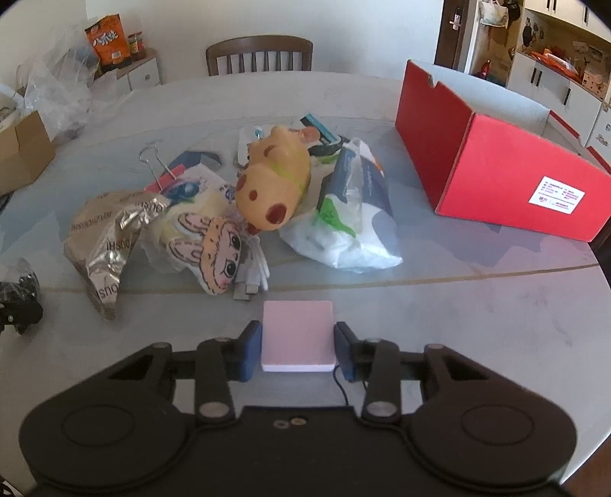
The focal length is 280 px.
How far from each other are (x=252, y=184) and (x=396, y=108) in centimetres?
40.4

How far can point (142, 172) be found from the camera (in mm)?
298

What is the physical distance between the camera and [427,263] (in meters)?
0.217

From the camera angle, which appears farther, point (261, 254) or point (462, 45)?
point (462, 45)

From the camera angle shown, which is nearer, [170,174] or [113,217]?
[113,217]

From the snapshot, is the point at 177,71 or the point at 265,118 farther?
the point at 177,71

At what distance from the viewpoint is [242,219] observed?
199 mm

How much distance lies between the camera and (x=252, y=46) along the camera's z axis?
0.951 m

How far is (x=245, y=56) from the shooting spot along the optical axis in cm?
100.6

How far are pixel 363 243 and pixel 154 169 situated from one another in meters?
0.268

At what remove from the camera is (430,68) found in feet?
0.976

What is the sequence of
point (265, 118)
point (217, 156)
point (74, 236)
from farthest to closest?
1. point (265, 118)
2. point (217, 156)
3. point (74, 236)

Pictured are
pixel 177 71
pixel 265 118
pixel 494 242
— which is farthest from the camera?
pixel 177 71

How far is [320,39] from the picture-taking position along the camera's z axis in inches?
38.35

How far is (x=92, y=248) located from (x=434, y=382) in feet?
0.693

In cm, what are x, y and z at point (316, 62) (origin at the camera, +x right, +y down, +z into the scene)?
(7.4, -90.0, 106.4)

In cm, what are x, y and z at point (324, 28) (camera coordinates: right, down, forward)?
(10.6, -101.0, 92.8)

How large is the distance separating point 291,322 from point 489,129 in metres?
0.207

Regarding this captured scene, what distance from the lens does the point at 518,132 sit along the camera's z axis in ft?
0.535

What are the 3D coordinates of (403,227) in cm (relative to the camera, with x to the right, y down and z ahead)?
(9.2, -3.0, 24.2)

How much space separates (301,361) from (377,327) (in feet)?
0.222

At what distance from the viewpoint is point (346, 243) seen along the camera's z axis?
0.184 metres
